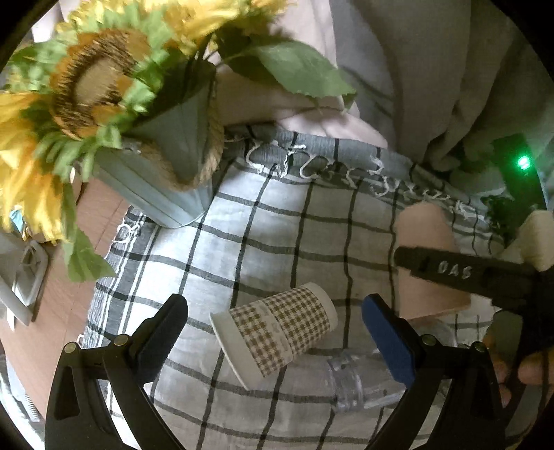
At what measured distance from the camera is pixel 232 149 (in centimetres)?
27.6

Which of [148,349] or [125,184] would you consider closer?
[148,349]

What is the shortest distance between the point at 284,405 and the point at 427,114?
13.98 inches

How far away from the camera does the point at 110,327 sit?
0.178 m

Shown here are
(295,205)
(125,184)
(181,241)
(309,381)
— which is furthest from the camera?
(295,205)

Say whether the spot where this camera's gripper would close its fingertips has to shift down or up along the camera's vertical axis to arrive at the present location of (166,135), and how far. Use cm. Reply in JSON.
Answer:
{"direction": "up", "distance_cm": 10.2}

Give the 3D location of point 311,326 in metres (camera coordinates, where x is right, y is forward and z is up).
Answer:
(0.028, 0.150, -0.071)

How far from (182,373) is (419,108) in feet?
1.289

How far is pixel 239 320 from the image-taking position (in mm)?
142

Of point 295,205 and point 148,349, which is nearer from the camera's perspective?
point 148,349

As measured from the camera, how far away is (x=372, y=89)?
22.5 cm

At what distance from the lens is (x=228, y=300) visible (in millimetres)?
206

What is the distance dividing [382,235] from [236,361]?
220 mm

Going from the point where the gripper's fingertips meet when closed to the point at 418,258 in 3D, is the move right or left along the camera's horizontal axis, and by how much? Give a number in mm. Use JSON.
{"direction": "right", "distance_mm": 89}

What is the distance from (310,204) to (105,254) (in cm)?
28.7

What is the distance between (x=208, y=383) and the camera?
0.535ft

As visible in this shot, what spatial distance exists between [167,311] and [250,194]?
205mm

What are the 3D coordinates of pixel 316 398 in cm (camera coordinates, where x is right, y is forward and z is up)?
(4.2, 15.8, -16.0)

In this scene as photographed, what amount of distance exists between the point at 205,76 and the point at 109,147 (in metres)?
0.082

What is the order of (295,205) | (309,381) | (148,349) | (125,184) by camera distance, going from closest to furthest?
(148,349)
(125,184)
(309,381)
(295,205)

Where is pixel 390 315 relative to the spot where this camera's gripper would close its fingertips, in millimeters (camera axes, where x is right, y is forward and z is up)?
(53, -50, -2)

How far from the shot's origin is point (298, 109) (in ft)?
0.852

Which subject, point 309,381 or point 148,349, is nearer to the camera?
point 148,349

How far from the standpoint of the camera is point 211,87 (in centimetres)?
12.8

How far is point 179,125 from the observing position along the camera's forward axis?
123mm

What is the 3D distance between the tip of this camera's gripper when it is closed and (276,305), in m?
0.032

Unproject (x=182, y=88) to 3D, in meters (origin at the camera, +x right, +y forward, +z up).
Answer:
(-0.059, 0.104, 0.095)
